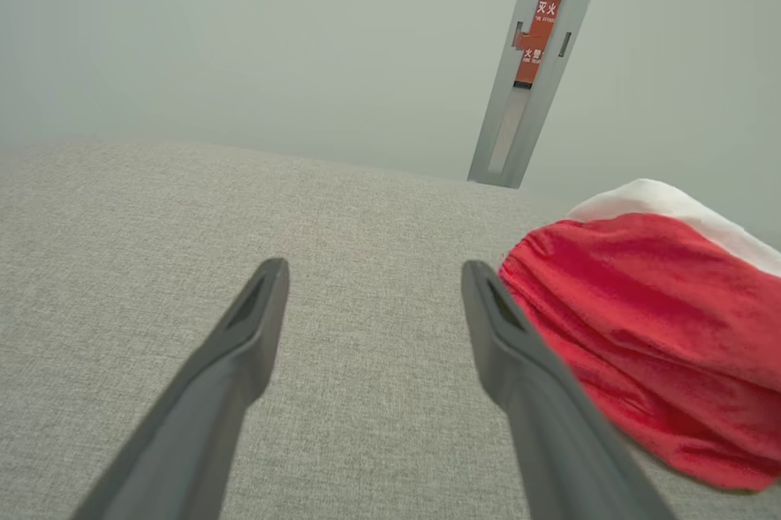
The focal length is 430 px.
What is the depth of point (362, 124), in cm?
72.7
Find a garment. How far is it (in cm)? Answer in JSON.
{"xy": [737, 364], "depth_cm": 18.5}
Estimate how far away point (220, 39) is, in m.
0.662
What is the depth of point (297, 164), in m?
0.443
